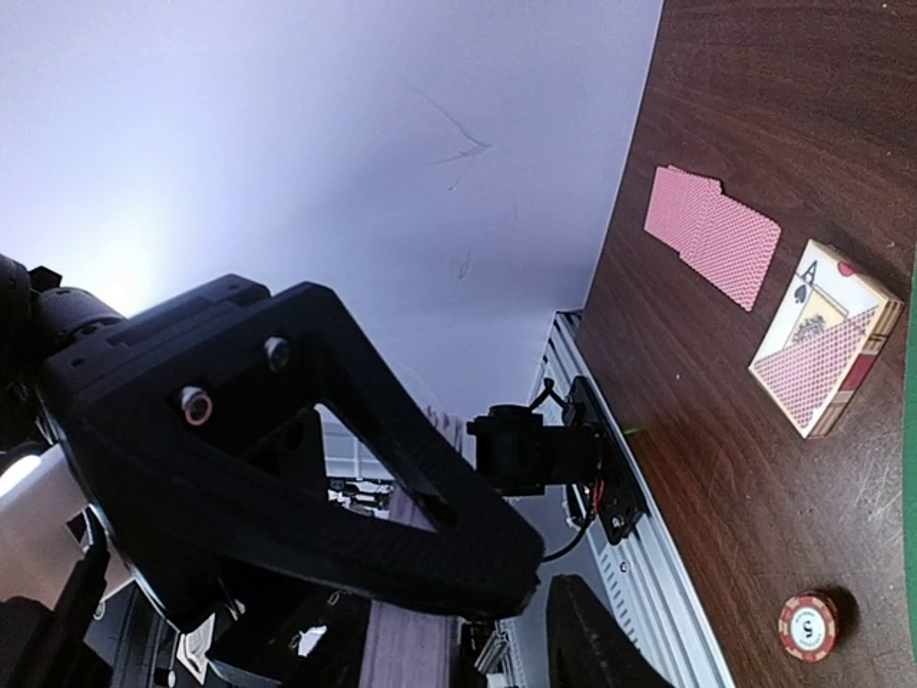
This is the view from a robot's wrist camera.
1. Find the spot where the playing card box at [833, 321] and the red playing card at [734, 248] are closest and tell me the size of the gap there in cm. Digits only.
4.9
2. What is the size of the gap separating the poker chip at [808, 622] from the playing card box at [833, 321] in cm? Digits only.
8.6
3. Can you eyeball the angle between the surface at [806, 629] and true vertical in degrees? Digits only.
88
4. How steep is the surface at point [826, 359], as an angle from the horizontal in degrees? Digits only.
1
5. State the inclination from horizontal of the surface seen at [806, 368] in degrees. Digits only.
1
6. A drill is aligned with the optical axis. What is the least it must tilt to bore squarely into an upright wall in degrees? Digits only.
10
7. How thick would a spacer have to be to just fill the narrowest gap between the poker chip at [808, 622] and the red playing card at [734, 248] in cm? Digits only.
18.9
